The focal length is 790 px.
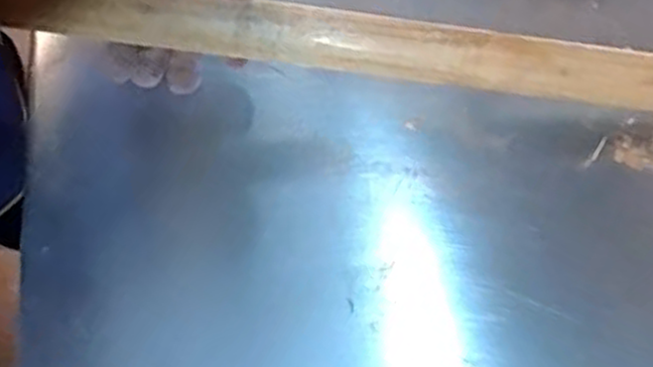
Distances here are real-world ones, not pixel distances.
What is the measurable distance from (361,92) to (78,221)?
0.22m

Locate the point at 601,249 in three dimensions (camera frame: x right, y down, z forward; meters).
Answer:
(0.195, 0.047, 0.557)

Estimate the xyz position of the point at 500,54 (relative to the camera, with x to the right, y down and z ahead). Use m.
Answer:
(0.121, -0.090, 0.544)

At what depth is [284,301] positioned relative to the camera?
0.55m

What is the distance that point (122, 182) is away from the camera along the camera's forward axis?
0.56 meters

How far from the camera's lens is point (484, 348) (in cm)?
54.5

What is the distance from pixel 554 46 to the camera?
54.7 centimetres

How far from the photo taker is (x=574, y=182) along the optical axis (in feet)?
1.87

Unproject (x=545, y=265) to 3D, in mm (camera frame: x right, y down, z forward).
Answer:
(154, 58, 555)

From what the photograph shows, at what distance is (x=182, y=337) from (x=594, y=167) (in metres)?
0.32

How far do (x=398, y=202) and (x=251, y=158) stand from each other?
0.11m

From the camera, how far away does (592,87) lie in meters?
0.56

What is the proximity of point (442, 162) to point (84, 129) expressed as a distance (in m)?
0.26

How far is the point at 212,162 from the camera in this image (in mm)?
564

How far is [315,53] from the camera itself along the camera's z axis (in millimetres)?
532

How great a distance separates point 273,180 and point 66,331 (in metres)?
0.17

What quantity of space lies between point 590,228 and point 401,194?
0.449ft

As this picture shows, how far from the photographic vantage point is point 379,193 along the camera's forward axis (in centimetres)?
56.3
